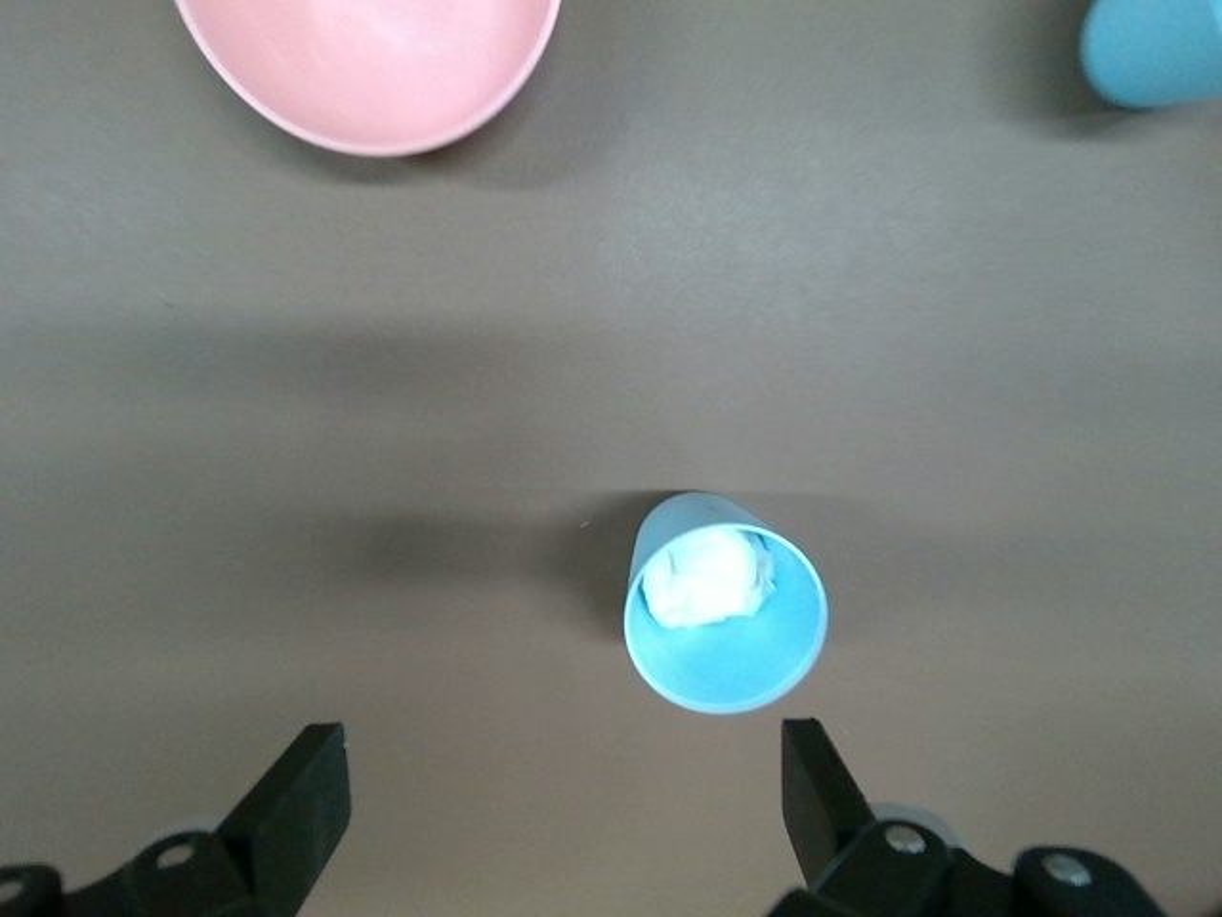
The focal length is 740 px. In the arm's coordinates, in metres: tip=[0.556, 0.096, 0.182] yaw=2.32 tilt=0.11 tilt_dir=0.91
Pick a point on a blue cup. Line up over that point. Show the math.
Blue cup: pixel (736, 663)
Spot straight below the gripper: (581, 502)
Gap right in the image ~ 0.065 m
Gap up in the image ~ -0.058 m
Image right, in the arm's axes = (cos(yaw), sin(yaw)) = (cos(2.32), sin(2.32)) = (-0.681, 0.732)
Image up, in the arm's axes = (-sin(yaw), cos(yaw)) = (-0.732, -0.681)
Move = gap right * image right + gap up * image up = 0.065 * (-0.681, 0.732) + (-0.058) * (-0.732, -0.681) = (-0.002, 0.087) m
New position = tip + move = (0.556, 0.096) + (-0.002, 0.087) = (0.554, 0.183) m
Distance to move = sqrt((-0.002)**2 + 0.087**2) = 0.087 m
Lined up before moving (within 0.02 m)? 0.087 >= 0.02, so no
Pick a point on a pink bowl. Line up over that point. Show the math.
Pink bowl: pixel (367, 77)
Spot straight below the gripper: (581, 502)
Gap right in the image ~ -0.078 m
Gap up in the image ~ 0.179 m
Image right, in the arm's axes = (cos(yaw), sin(yaw)) = (cos(2.32), sin(2.32)) = (-0.681, 0.732)
Image up, in the arm's axes = (-sin(yaw), cos(yaw)) = (-0.732, -0.681)
Move = gap right * image right + gap up * image up = -0.078 * (-0.681, 0.732) + 0.179 * (-0.732, -0.681) = (-0.078, -0.179) m
New position = tip + move = (0.556, 0.096) + (-0.078, -0.179) = (0.478, -0.083) m
Distance to move = sqrt((-0.078)**2 + (-0.179)**2) = 0.195 m
Lined up before moving (within 0.02 m)? 0.195 >= 0.02, so no
